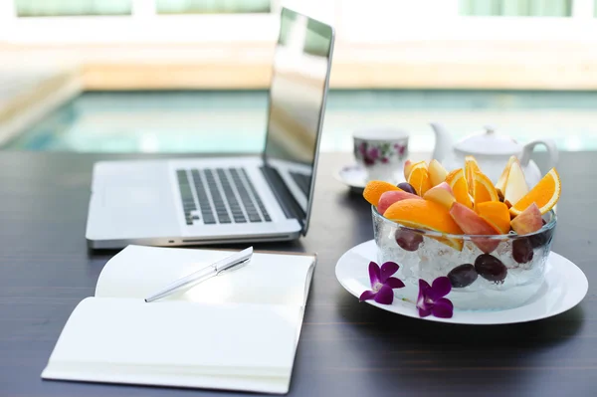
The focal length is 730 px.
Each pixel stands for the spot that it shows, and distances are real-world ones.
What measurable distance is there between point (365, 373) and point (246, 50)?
543 centimetres

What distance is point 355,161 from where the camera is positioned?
128 centimetres

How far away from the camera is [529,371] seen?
0.59 metres

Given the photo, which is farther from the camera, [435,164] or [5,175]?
[5,175]

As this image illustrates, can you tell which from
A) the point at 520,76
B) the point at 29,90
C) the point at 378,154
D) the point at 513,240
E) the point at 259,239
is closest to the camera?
the point at 513,240

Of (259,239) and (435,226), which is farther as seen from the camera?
(259,239)

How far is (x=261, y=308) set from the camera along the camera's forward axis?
25.2 inches

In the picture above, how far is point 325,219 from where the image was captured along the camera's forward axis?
1.00 m

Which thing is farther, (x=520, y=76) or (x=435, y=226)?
(x=520, y=76)

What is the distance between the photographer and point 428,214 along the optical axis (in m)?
0.65

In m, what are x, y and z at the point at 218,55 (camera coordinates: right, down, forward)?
(-0.64, -1.15, 5.83)

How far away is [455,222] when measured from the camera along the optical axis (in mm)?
651

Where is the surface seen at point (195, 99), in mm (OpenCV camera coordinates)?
(-815, -787, 5758)

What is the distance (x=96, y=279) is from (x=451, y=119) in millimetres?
4327

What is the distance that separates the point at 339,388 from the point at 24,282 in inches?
15.4

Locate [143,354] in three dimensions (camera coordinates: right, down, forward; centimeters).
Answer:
(-12, 12, 58)

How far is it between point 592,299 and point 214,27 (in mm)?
5648

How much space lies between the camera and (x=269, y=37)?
5938 millimetres

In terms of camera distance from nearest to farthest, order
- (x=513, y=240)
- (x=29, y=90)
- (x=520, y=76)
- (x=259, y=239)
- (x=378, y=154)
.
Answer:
(x=513, y=240)
(x=259, y=239)
(x=378, y=154)
(x=29, y=90)
(x=520, y=76)

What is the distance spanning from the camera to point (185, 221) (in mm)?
930

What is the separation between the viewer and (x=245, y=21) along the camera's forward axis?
607 centimetres

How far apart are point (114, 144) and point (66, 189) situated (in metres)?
3.27

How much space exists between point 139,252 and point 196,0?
5.60m
